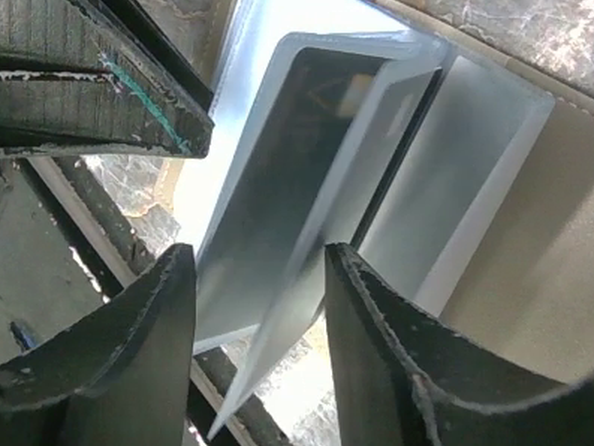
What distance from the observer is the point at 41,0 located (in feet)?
0.528

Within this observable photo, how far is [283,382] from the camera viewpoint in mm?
219

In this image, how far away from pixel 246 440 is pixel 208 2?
0.528 ft

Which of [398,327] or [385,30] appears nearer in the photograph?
[398,327]

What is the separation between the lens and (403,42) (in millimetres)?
156

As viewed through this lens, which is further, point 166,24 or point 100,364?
point 166,24

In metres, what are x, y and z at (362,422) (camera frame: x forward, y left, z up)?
(0.098, -0.010, -0.029)

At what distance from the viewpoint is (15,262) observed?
12.33 inches

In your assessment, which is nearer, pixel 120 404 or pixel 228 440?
pixel 120 404

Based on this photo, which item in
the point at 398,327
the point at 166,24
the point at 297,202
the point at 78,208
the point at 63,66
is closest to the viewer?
the point at 398,327

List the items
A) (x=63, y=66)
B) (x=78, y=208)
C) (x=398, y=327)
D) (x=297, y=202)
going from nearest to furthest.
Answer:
1. (x=398, y=327)
2. (x=297, y=202)
3. (x=63, y=66)
4. (x=78, y=208)

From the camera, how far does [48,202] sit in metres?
0.298

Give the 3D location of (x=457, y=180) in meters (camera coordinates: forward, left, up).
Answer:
(0.171, -0.042, 0.011)

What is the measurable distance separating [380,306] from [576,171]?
77 mm

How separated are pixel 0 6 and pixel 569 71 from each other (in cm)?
14.3

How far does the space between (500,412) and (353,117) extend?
10.5cm

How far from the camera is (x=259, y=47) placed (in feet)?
0.673

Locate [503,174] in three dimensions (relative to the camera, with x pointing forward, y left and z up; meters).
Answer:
(0.162, -0.051, 0.012)

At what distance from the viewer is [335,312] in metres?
0.131

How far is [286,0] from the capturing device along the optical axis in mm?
197

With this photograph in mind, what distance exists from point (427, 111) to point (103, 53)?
89 millimetres

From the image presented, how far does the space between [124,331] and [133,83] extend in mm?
104

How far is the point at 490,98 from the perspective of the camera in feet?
0.536
